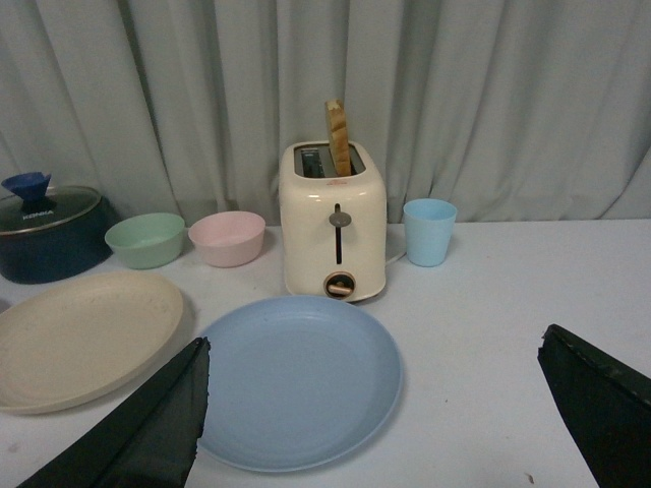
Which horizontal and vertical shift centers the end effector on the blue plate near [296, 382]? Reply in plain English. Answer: Shift 39 mm to the left and 258 mm down.
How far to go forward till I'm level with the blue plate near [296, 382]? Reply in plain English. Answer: I'd say 216 mm.
